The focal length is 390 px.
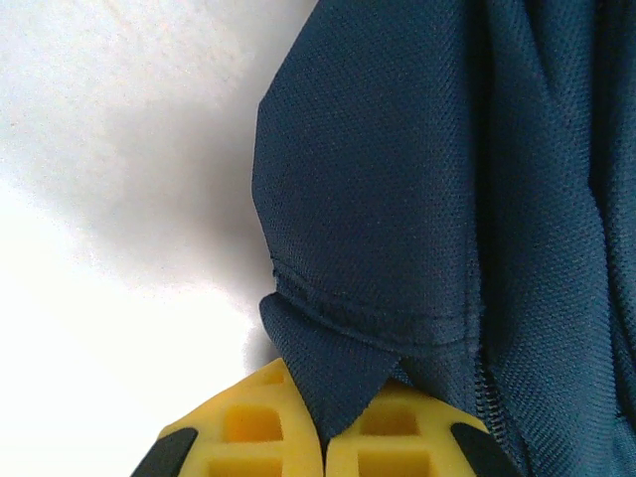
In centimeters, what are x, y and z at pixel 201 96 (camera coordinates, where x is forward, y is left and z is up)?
(11.7, 3.5, 4.2)

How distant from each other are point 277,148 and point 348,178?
0.017 metres

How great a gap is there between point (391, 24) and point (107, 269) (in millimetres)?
103

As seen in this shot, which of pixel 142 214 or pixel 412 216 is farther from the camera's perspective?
pixel 142 214

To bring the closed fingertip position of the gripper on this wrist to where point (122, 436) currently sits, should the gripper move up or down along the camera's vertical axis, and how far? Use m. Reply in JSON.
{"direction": "down", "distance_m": 0.032}

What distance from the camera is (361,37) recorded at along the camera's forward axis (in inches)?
2.69

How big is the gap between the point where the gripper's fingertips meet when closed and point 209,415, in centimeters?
3.3

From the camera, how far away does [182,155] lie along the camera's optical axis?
0.119 m

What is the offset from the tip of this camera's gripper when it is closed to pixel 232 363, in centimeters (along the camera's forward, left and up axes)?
(4.5, 3.2, -1.0)

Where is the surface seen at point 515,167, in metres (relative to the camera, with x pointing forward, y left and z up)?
(0.073, -0.037, 0.013)

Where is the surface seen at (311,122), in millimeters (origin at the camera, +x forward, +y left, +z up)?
(73, 1, 22)

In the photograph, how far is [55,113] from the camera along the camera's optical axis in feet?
0.347

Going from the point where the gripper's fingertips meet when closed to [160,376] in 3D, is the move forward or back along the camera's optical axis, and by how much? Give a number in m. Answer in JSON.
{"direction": "forward", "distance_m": 0.037}

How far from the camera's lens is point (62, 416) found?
123 millimetres

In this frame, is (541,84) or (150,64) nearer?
(541,84)

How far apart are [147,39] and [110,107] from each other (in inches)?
0.86

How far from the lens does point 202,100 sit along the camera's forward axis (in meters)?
0.117

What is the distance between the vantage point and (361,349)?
0.069 metres

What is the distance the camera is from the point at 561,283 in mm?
73

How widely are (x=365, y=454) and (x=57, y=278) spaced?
4.06 inches

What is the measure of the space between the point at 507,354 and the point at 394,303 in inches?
1.12

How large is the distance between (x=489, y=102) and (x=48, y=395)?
0.478ft

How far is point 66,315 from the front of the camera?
0.117 m

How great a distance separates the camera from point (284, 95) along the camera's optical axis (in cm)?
7.6
